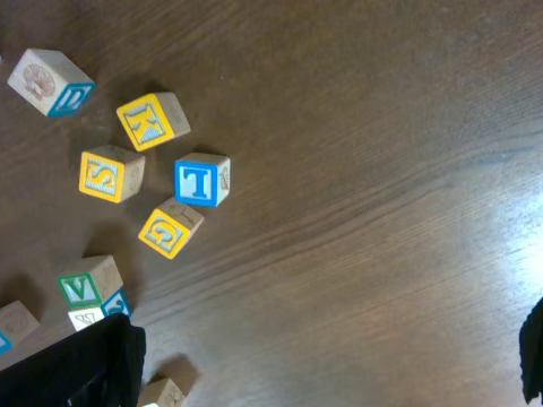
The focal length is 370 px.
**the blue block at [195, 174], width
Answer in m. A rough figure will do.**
Roughly 0.03 meters.

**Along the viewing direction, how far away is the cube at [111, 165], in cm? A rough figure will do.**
Roughly 25 centimeters.

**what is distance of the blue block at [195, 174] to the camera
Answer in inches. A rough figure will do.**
Roughly 10 inches.

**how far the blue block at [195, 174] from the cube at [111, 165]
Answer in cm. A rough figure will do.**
Roughly 6 centimeters.

